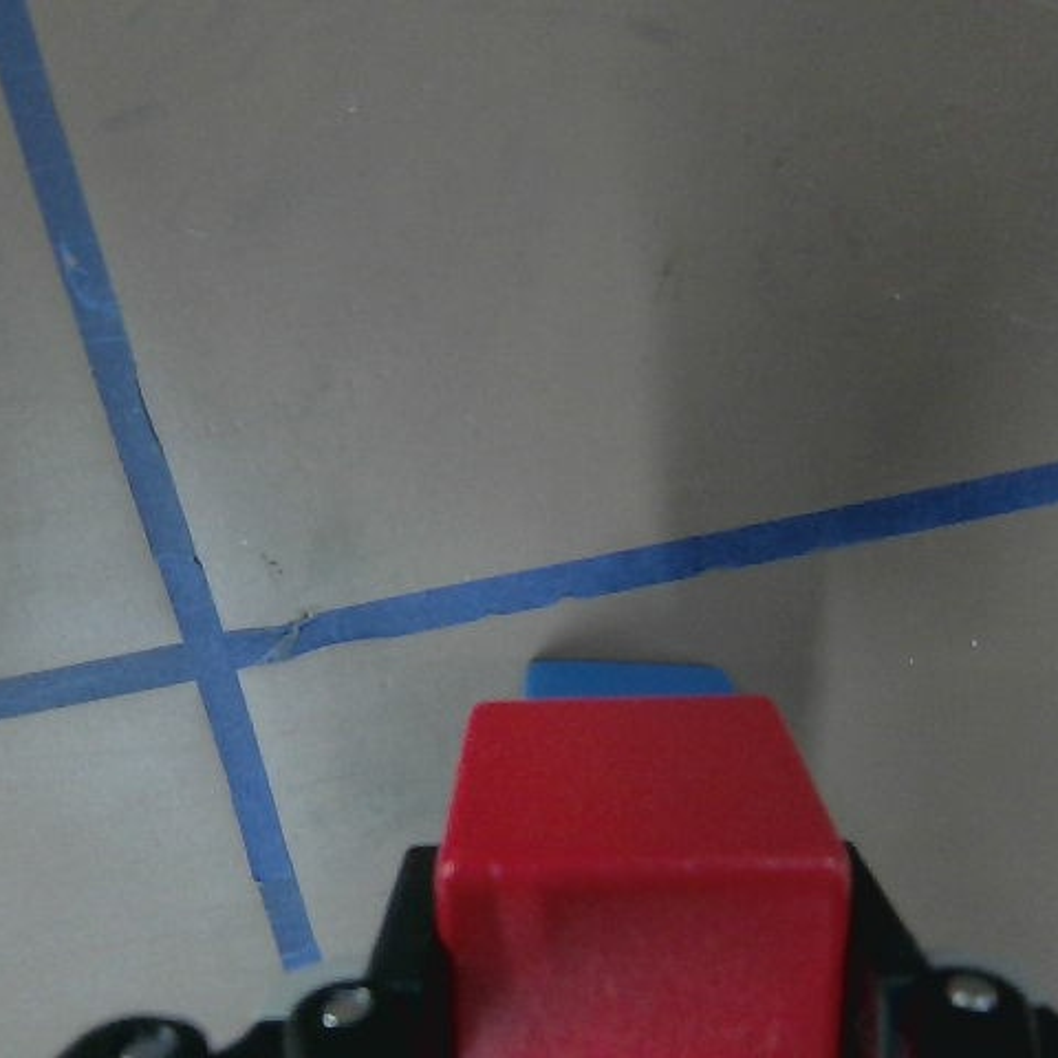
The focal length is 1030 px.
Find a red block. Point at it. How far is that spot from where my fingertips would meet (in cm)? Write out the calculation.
Where the fingertips would meet: at (626, 898), depth ≈ 16.0 cm
Red block: at (642, 898), depth ≈ 12.2 cm
Ahead = object depth - fingertip depth = 12.2 - 16.0 = -3.8 cm
Right of the fingertips ≈ -0.1 cm
Down from the fingertips ≈ -1.4 cm
Straight-line distance = √(ahead² + right² + down²) = √((-3.8)² + (-0.1)² + (-1.4)²) = 4.1 cm
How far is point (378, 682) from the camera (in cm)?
24.8
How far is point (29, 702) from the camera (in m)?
0.247
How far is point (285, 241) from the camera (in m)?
0.220
